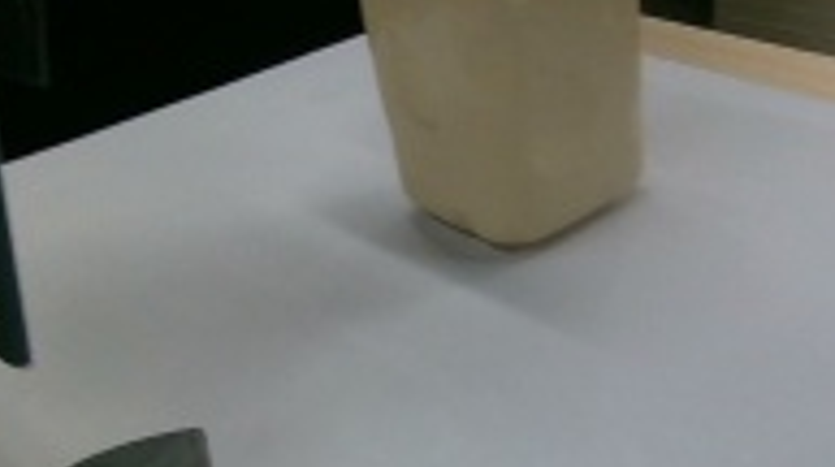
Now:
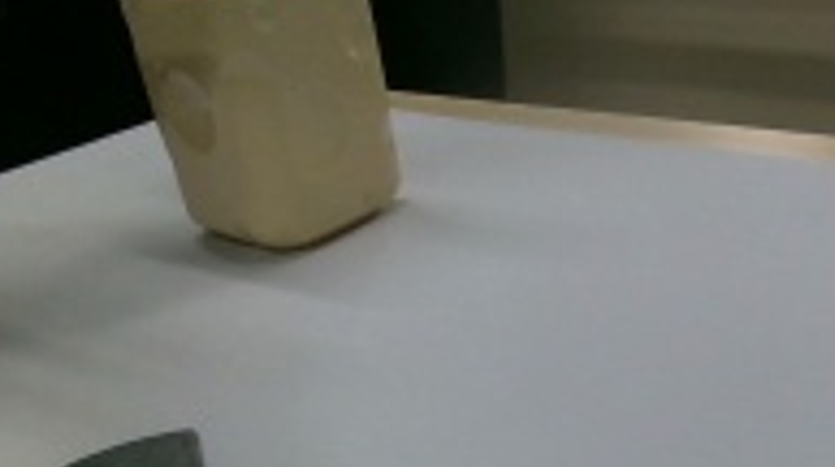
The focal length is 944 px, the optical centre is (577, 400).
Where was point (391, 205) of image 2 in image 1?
[629, 195]
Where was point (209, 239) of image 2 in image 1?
[424, 220]
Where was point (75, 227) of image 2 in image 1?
[279, 179]
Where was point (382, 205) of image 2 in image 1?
[619, 196]
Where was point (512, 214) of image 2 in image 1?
[772, 226]
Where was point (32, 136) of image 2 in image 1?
[231, 22]
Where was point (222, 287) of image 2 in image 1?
[437, 293]
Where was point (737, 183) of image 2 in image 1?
out of view
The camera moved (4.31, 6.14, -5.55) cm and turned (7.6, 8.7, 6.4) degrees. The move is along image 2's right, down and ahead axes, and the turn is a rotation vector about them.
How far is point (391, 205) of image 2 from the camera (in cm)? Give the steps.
In image 1: (629, 195)
Lens distortion: small
Corrected for the turn = (629, 195) rotated by (-7.6, -8.7, -6.4) degrees = (470, 326)
Parallax in y = 326 - 205 = 121 px
Pixels from centre = 326 - 400 = -74 px
Depth = (focal length · move down - pixels from centre · move ahead) / parallax = (944 · 6.14 - (-74) · (-5.55)) / 121 = (5796.16 - 410.7) / 121 = 5385.46 / 121 = 44.5 cm
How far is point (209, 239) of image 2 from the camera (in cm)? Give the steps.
In image 1: (424, 220)
Lens distortion: small
Corrected for the turn = (424, 220) rotated by (-7.6, -8.7, -6.4) degrees = (263, 369)
Parallax in y = 369 - 239 = 130 px
Pixels from centre = 369 - 400 = -31 px
Depth = (focal length · move down - pixels from centre · move ahead) / parallax = (944 · 6.14 - (-31) · (-5.55)) / 130 = (5796.16 - 172.05) / 130 = 5624.11 / 130 = 43.3 cm
